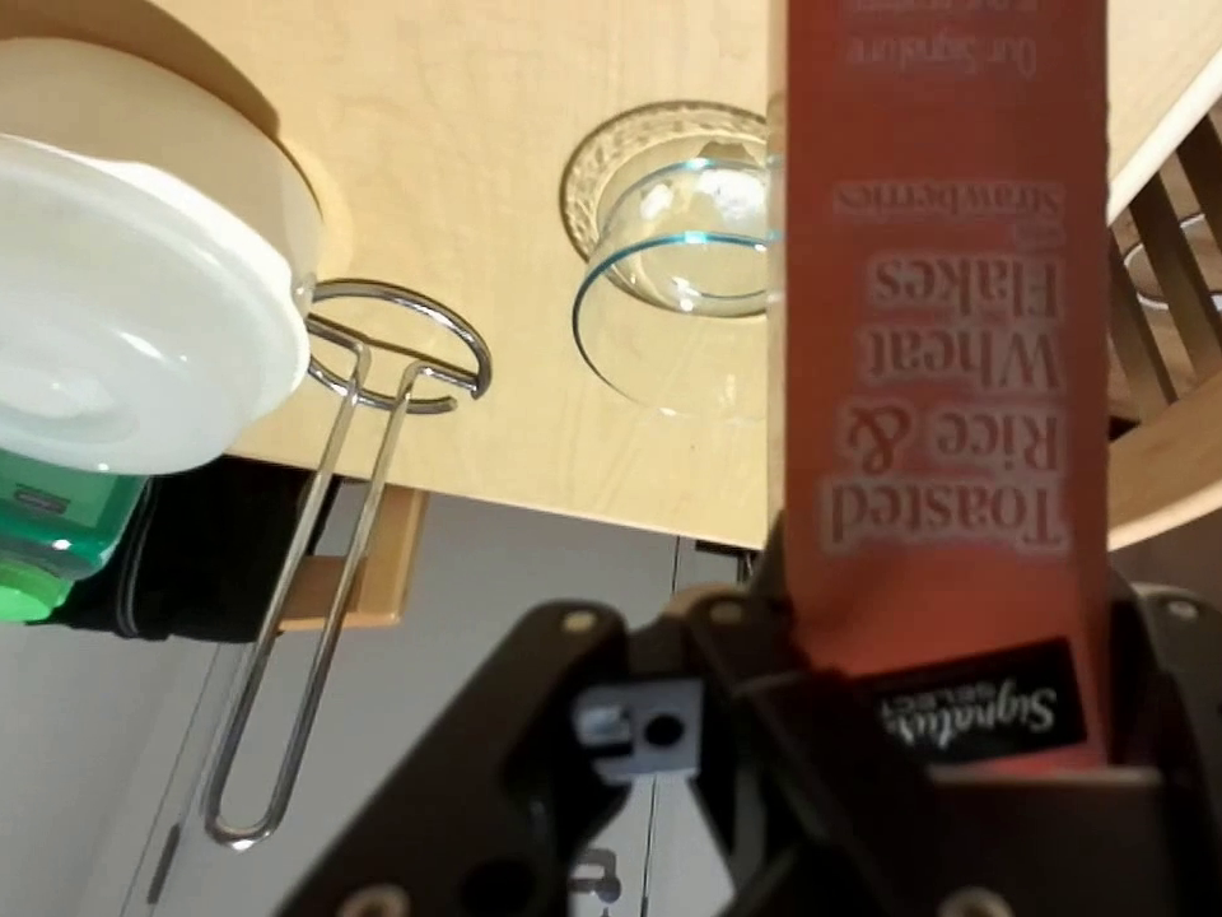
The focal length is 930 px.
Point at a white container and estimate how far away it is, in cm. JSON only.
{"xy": [122, 224], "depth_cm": 40.6}
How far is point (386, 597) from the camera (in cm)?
78.6
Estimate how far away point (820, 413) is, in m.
0.13
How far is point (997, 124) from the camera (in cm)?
12.9
